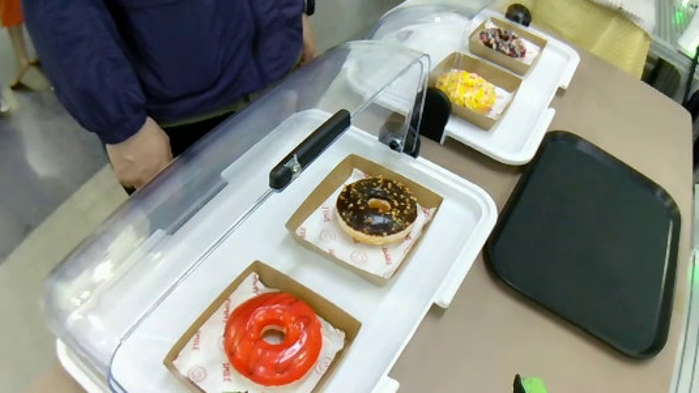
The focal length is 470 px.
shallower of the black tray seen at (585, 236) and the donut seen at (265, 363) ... donut
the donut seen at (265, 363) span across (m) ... 0.089
